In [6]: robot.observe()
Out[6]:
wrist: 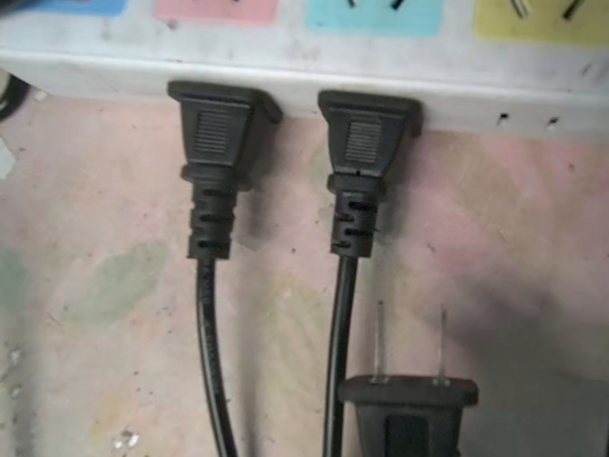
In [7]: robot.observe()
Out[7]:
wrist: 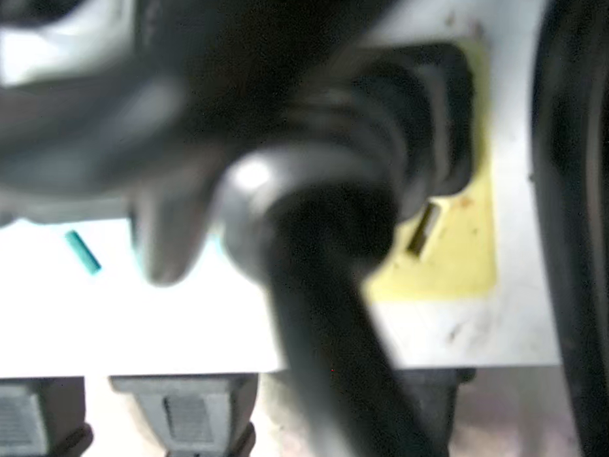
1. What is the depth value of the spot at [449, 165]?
About 6.3 cm
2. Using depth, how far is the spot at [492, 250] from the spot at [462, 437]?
About 6.0 cm
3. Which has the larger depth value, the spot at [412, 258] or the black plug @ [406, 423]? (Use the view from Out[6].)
The spot at [412, 258]
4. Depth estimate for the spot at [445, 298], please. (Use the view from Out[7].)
About 7.0 cm
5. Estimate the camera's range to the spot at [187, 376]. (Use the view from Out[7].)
About 8.8 cm
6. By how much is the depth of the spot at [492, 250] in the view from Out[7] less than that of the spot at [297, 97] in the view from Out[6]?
6.1 cm
